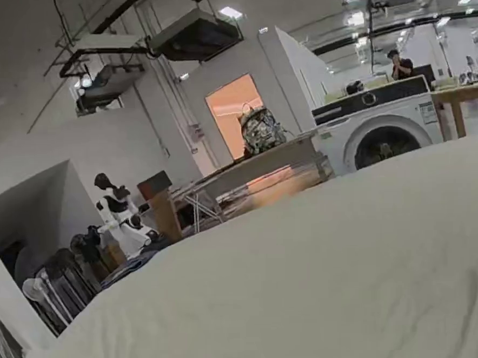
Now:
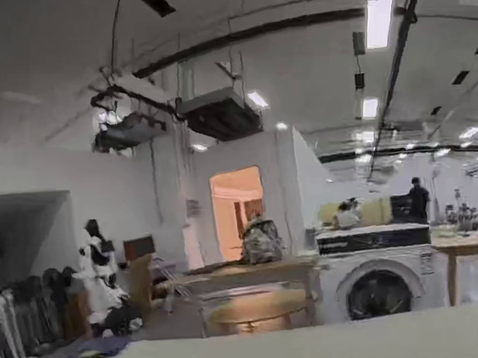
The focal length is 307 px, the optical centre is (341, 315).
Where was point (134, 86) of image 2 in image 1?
[98, 42]
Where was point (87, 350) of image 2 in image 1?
[119, 272]
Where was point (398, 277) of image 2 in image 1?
[404, 132]
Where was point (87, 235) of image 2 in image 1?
[99, 190]
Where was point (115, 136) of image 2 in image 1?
[96, 95]
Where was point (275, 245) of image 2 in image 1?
[275, 131]
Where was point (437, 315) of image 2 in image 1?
[439, 147]
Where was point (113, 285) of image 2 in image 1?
[138, 225]
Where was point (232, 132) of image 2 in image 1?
[213, 49]
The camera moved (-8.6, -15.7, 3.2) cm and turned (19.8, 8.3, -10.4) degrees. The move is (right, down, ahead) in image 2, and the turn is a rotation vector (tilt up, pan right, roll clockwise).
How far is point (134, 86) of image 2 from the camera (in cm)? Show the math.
Same point in image 1: (98, 42)
Lens distortion: too large to triangulate
Depth by eye ≈ 275.9 cm
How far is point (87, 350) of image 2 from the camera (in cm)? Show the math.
Same point in image 1: (119, 272)
Lens distortion: too large to triangulate
Depth by eye ≈ 96.0 cm
